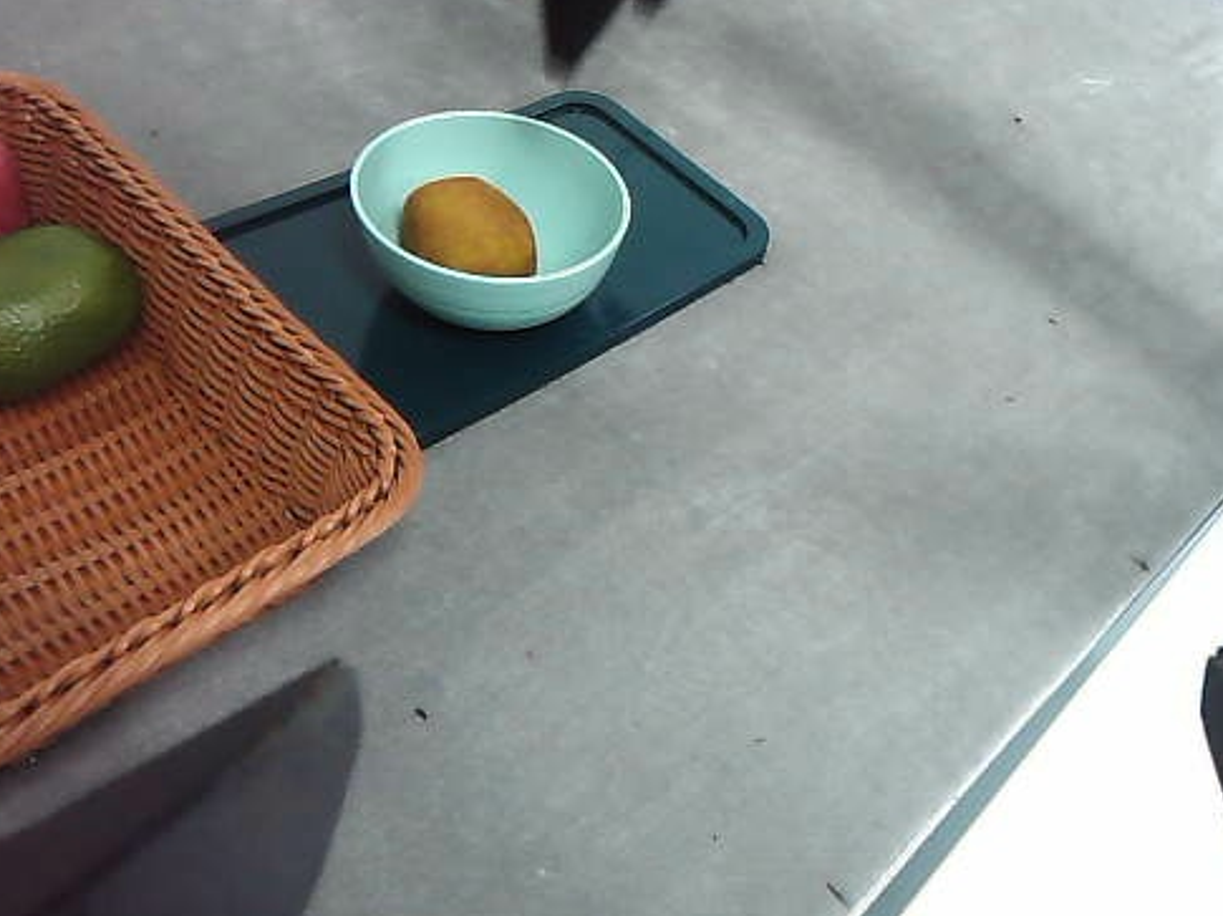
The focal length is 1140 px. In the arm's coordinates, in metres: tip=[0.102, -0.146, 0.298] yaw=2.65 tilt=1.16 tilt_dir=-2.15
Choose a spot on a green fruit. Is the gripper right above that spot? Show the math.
Green fruit: at (51, 293)
Going straight down, the gripper lands: below the picture
Gap right in the picture ≈ -0.234 m
Gap up in the picture ≈ 0.263 m
Picture right, in the arm's axes = (cos(yaw), sin(yaw)) = (cos(2.65), sin(2.65)) = (-0.882, 0.472)
Picture up, in the arm's axes = (-sin(yaw), cos(yaw)) = (-0.472, -0.882)
Move = gap right · picture right + gap up · picture up = -0.234 · (-0.882, 0.472) + 0.263 · (-0.472, -0.882) = (0.082, -0.342) m
Goal = tip + move = (0.102, -0.146) + (0.082, -0.342) = (0.184, -0.488) m
Length of the move = √(0.082² + (-0.342)²) = 0.352 m
Lined up (within 0.02 m)? 0.352 ≥ 0.02, so no
